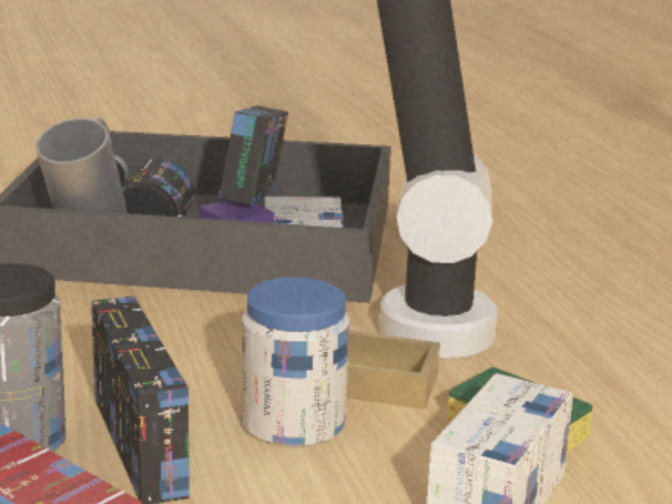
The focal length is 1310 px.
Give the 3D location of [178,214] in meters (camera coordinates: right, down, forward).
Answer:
(-0.173, -0.041, 1.433)

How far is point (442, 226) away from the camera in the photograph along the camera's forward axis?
1.17m

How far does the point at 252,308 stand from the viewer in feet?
3.36

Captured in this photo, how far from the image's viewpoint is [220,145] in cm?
158.4

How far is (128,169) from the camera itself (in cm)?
160.7

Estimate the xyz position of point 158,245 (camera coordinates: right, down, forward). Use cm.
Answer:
(-18.0, -0.7, 132.4)

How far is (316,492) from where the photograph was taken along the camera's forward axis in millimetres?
990

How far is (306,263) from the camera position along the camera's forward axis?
1315 millimetres

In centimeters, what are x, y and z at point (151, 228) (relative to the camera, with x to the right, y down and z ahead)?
(-18.7, -2.4, 131.8)

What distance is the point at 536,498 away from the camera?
0.96 meters

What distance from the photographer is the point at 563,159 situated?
1.80 m

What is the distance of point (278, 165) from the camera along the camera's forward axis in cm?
158.6
